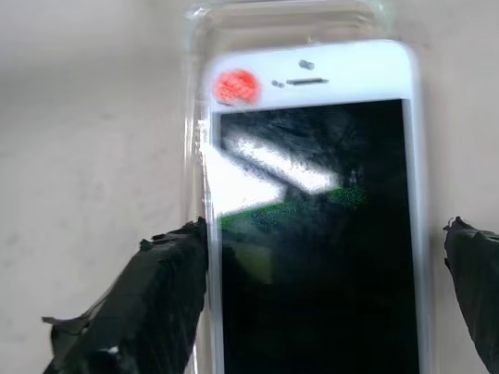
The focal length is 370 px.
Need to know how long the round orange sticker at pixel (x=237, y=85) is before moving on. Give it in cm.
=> It measures roughly 1.1 cm.
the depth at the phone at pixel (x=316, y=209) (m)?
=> It's roughly 0.093 m from the lens.
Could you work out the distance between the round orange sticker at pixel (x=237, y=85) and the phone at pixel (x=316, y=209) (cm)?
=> Just about 3.8 cm.
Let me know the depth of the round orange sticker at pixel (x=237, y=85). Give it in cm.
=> 9.5 cm or so.
